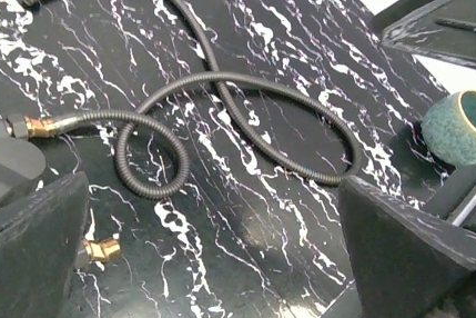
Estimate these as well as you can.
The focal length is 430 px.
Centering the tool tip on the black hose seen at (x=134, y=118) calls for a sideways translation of 94 millimetres left.
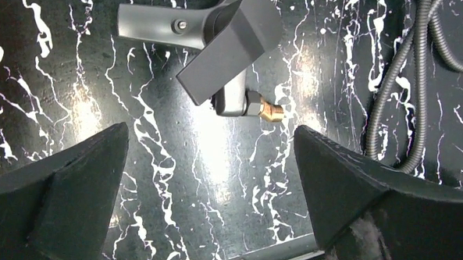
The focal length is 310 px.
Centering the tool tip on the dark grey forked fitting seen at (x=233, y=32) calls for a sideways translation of 15 millimetres right.
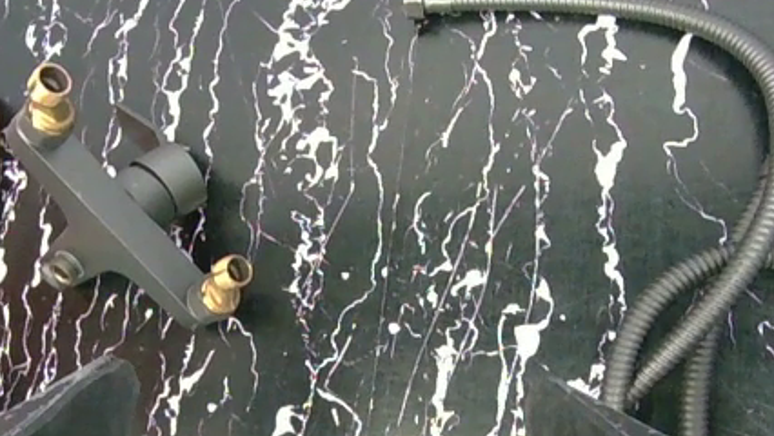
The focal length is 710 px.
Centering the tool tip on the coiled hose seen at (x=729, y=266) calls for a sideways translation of 191 millimetres right.
